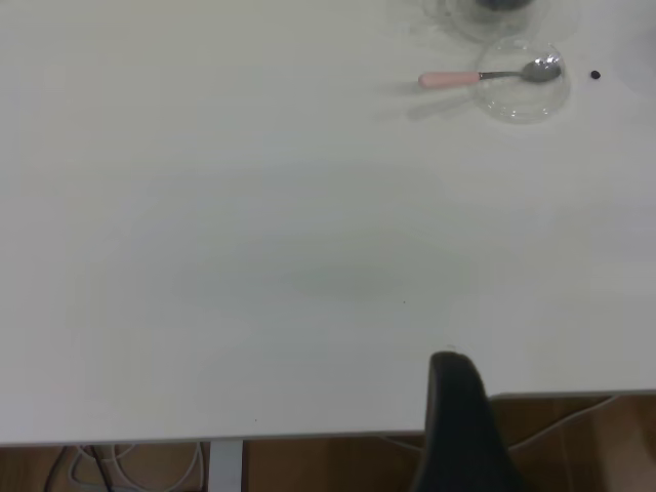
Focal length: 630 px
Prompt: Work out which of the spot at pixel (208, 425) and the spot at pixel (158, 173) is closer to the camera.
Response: The spot at pixel (208, 425) is closest.

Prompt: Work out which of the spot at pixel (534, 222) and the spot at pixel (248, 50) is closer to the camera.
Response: The spot at pixel (534, 222) is closest.

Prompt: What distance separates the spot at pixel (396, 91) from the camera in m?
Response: About 0.572 m.

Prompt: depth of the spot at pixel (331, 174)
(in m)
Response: It's 0.537 m away.

